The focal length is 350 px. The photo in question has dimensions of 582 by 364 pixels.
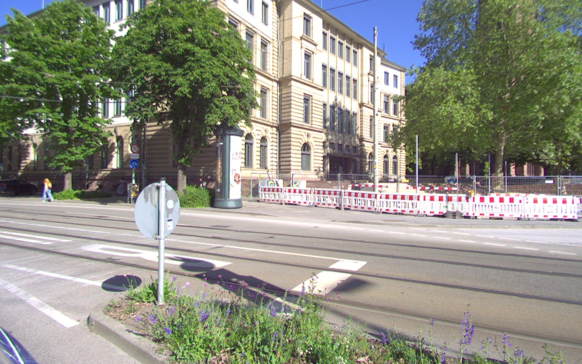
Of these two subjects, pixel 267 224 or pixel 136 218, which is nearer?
pixel 267 224

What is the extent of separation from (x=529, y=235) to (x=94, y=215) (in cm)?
1654

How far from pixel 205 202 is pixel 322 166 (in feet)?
65.5

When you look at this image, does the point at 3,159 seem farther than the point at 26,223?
Yes

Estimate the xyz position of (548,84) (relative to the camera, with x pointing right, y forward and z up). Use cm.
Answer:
(1693, 2291, 623)

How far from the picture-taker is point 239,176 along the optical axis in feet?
64.9

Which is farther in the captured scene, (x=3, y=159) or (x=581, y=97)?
(x=3, y=159)

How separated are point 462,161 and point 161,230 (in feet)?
234

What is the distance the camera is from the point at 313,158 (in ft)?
121

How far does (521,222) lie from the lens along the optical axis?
1444 cm

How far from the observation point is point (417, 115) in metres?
29.8

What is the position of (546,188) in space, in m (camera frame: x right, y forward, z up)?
(39.25, 53.89, -0.92)

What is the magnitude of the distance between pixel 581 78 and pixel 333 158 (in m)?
23.4

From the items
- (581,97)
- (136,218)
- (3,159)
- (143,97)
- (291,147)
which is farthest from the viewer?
(3,159)

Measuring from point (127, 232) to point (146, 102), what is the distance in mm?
9090

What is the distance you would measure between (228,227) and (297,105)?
81.3 ft

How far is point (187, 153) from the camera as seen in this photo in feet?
67.3

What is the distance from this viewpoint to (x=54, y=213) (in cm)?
1652

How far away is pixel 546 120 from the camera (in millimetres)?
25819

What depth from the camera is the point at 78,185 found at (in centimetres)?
3464

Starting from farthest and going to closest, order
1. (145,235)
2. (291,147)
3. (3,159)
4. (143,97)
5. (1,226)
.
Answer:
(3,159), (291,147), (143,97), (1,226), (145,235)

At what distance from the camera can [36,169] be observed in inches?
1544

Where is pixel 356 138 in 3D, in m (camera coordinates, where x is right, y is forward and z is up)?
(8.41, 45.18, 5.49)
